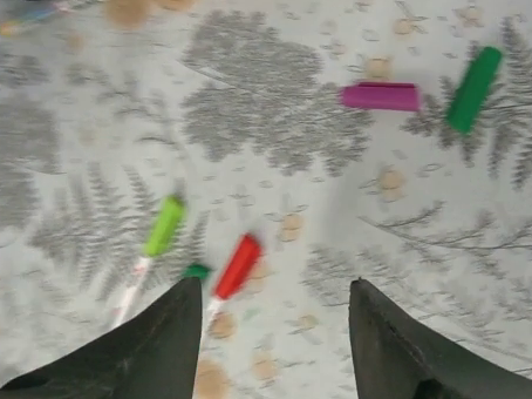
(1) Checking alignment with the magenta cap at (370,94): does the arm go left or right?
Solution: I'm going with right.
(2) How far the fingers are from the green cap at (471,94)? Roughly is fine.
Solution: Estimated at 16 cm.
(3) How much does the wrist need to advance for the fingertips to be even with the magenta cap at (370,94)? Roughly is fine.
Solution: 14 cm in the pointing direction.
